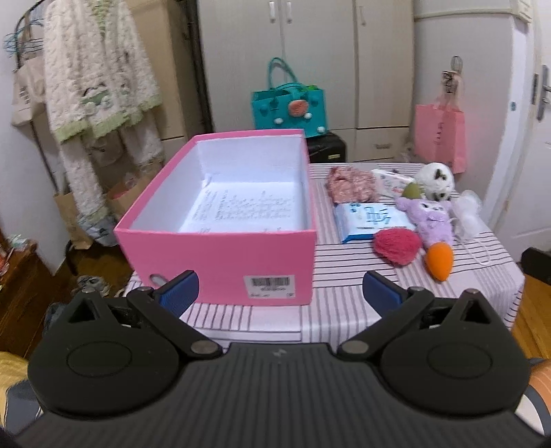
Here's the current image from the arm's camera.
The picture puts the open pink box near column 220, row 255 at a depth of 231 millimetres.
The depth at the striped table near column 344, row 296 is 281 millimetres.
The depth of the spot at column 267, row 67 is 996 millimetres.
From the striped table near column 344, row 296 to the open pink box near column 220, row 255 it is 151 millimetres.
